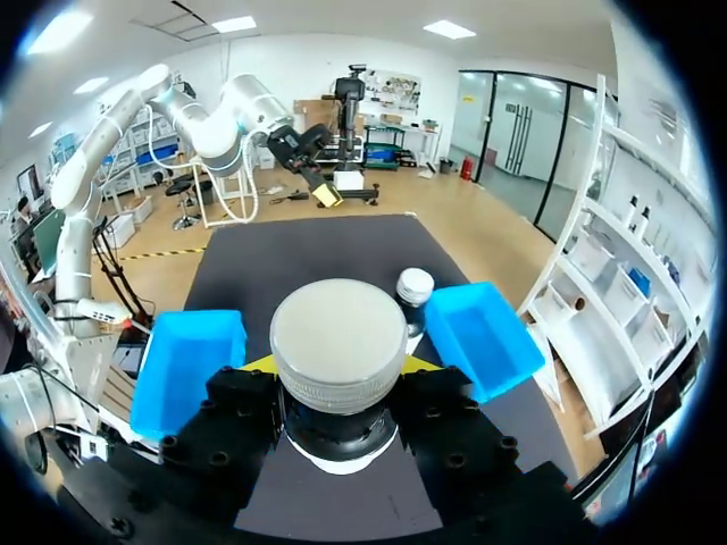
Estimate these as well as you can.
The bottle at (339, 342) is at a depth of 0.07 m.
Between the spot at pixel (236, 207) and the spot at pixel (349, 377), the greater distance from the camera belongs to the spot at pixel (236, 207).
The camera is separated from the spot at pixel (264, 172) by 3.39 m.
The camera sees the spot at pixel (341, 72) at a depth of 3.12 m.
Of the spot at pixel (498, 190) and the spot at pixel (317, 438), the shallower in depth is the spot at pixel (317, 438).
The image puts the spot at pixel (201, 242) at a depth of 1.87 m.
A straight line from the spot at pixel (236, 207) to the bottle at (339, 342) would be 2.78 m long.
